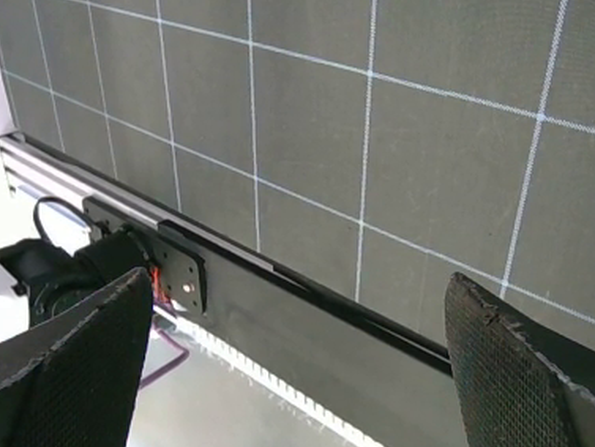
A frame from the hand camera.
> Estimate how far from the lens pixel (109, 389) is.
11.8cm
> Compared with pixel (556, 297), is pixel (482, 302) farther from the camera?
Nope
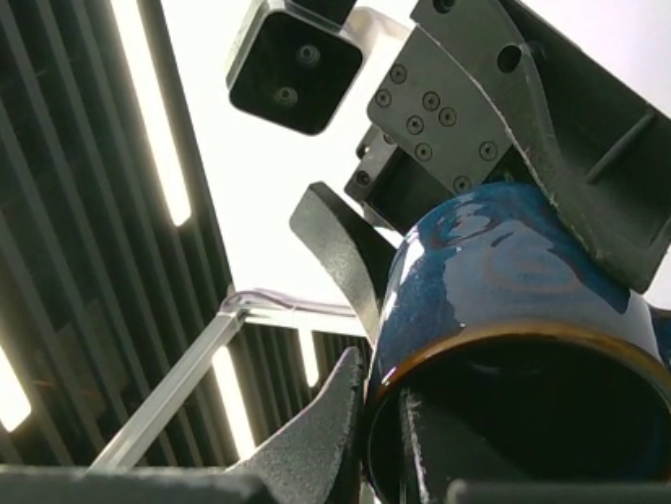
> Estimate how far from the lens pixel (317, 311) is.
102.5cm
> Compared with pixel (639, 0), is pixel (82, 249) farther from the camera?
Yep
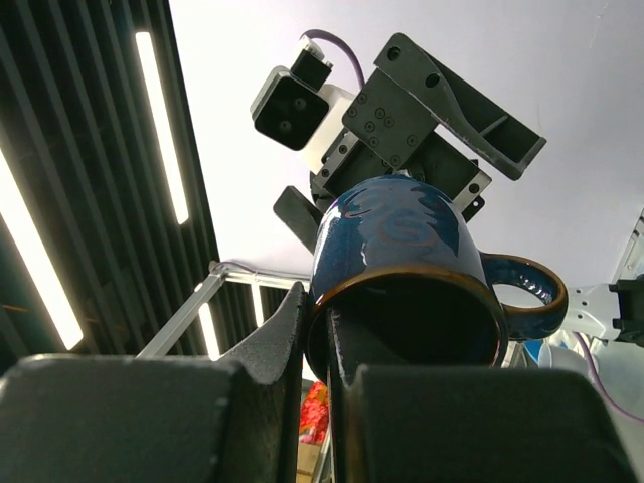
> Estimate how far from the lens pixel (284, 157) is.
87.0cm
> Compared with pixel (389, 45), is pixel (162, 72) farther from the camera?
Yep
